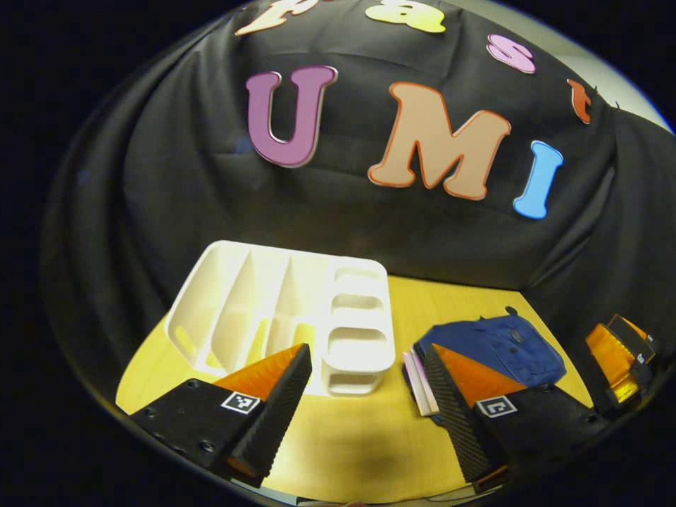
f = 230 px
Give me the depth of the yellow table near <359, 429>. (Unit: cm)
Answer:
26.0 centimetres
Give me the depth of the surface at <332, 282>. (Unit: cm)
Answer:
37.2 centimetres
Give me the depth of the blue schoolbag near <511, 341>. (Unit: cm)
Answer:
36.1 centimetres
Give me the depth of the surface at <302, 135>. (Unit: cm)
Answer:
43.3 centimetres
